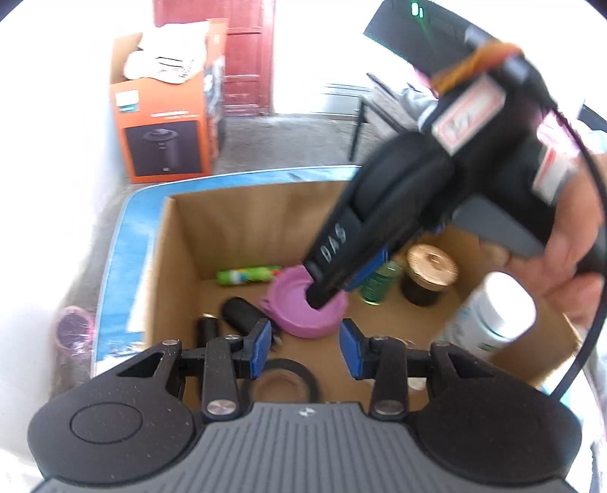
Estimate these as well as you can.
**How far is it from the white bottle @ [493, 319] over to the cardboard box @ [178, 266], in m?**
Best guess: 0.249m.

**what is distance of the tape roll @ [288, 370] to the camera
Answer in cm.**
23.4cm or so.

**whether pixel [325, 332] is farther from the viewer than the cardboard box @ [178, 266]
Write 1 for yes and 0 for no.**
1

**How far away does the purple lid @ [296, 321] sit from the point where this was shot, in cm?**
Maybe 26.2cm.

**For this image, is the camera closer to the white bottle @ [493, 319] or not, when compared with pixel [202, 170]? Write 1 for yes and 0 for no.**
1

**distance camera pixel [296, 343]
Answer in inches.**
Somewhere near 10.3in.

